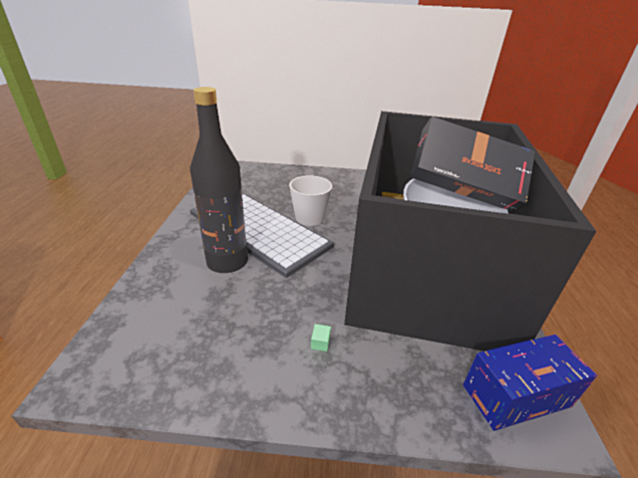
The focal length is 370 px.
Of the two, the cup located at [310, 203] and the bottle located at [217, 190], which is closest to the camera?
bottle

Please verify whether the lens is less than 0.9m from the spot at [62, 418]. Answer yes or no.
yes

Quick one: depth of the box located at [474, 164]? Report lengths in metres.
0.533

Say whether the block located at [320, 338] is located less than 0.2m from the camera that shot this. Answer yes or no.
no

